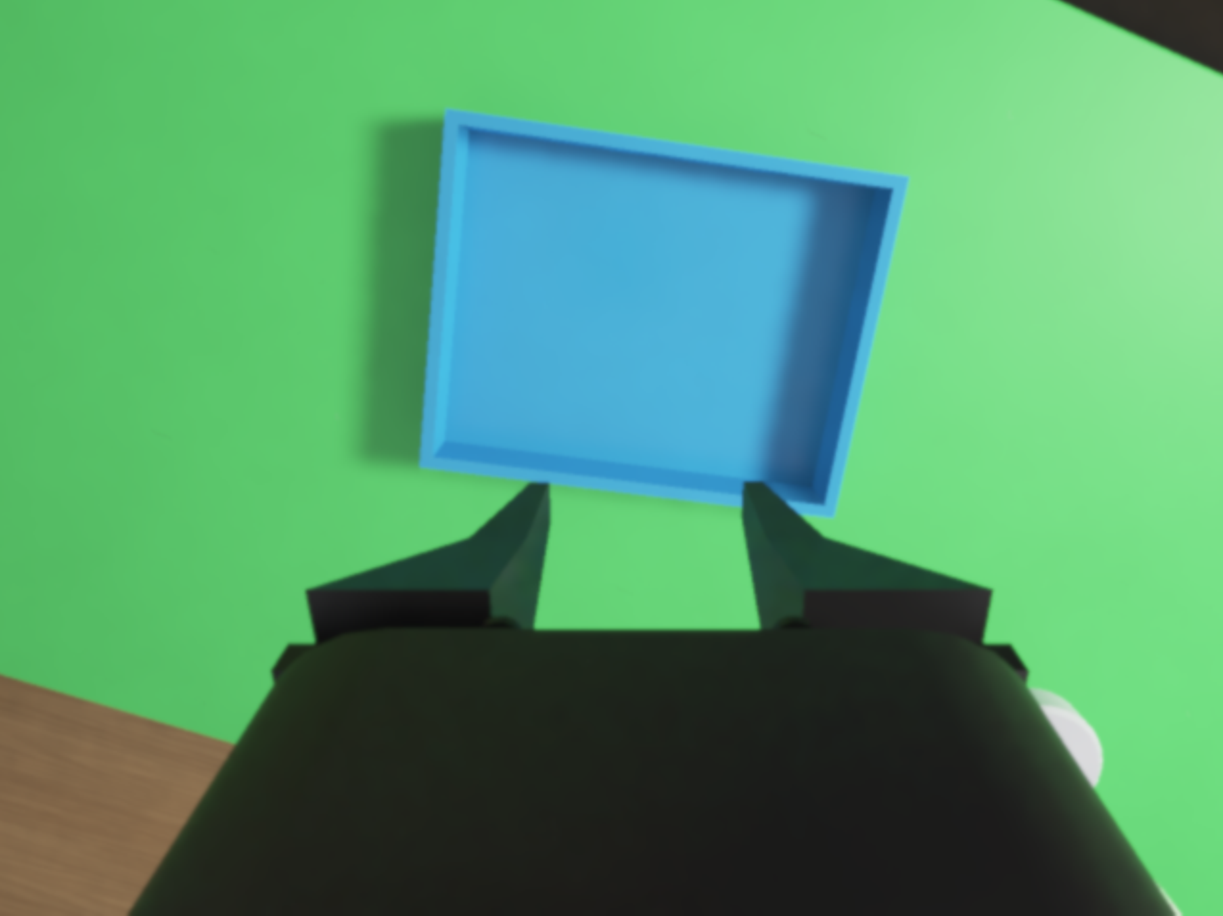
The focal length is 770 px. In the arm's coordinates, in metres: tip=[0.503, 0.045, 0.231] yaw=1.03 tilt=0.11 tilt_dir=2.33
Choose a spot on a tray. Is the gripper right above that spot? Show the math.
Tray: pixel (650, 313)
Where the gripper would land: (629, 311)
Offset right in the image ≈ 0.011 m
Offset up in the image ≈ -0.001 m
Image right, in the arm's axes = (cos(yaw), sin(yaw)) = (cos(1.03), sin(1.03)) = (0.515, 0.857)
Image up, in the arm's axes = (-sin(yaw), cos(yaw)) = (-0.857, 0.515)
Move = offset right * image right + offset up * image up = 0.011 * (0.515, 0.857) + (-0.001) * (-0.857, 0.515) = (0.007, 0.009) m
New position = tip + move = (0.503, 0.045) + (0.007, 0.009) = (0.510, 0.054) m
Distance to move = sqrt(0.007^2 + 0.009^2) = 0.011 m
Lined up (within 0.02 m)? 0.011 < 0.02, so yes
